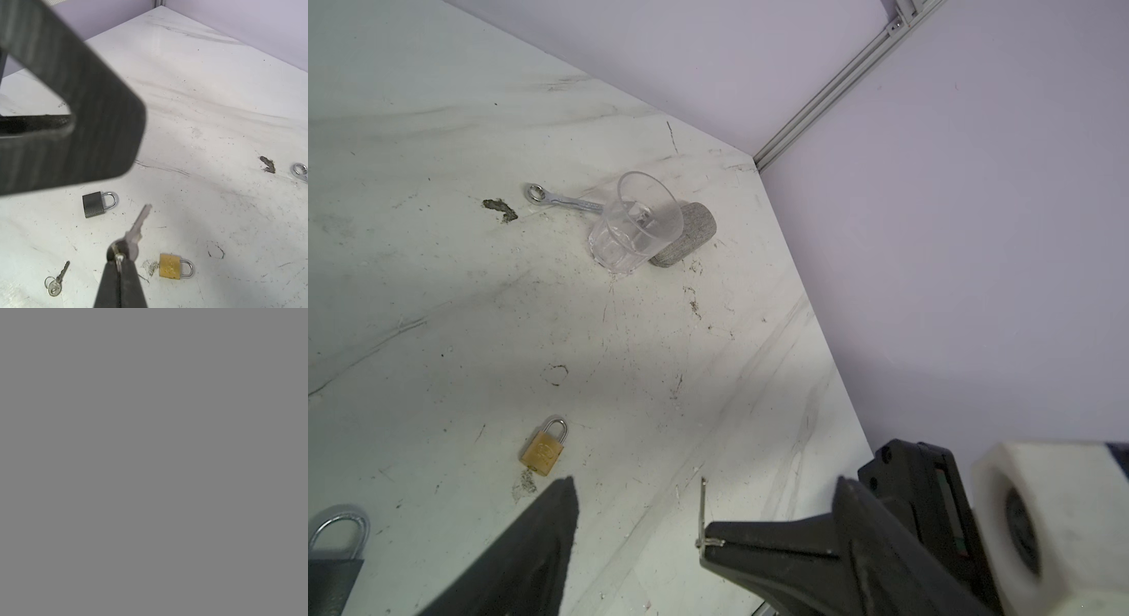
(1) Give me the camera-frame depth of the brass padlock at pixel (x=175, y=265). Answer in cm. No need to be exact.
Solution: Depth: 27 cm.
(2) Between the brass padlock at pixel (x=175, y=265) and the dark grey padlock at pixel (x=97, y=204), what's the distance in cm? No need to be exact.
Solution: The distance is about 13 cm.
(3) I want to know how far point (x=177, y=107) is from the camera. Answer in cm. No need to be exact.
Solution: About 44 cm.
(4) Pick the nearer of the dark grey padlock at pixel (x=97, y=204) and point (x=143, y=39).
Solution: The dark grey padlock at pixel (x=97, y=204) is nearer the lens.
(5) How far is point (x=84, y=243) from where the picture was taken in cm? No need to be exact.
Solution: Close to 28 cm.
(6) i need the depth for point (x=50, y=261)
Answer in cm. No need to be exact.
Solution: I'd estimate 26 cm.
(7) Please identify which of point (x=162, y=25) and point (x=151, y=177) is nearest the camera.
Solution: Point (x=151, y=177) is closest.
